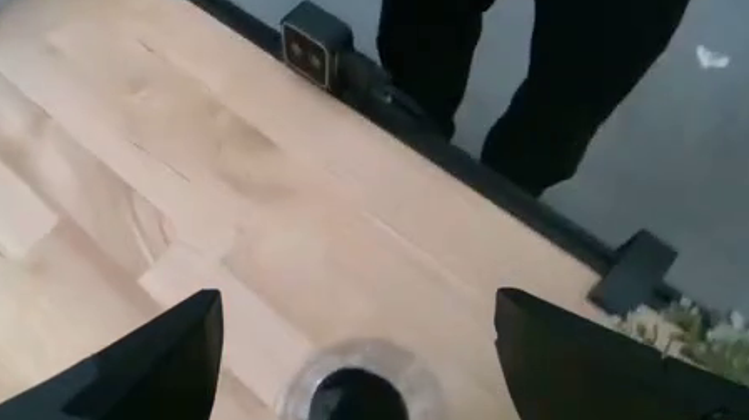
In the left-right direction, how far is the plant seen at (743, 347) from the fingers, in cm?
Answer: Right: 23.1 cm
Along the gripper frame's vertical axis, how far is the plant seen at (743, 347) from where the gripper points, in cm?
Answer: Down: 11.4 cm
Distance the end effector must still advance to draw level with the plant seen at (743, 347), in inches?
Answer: About 6.5 in
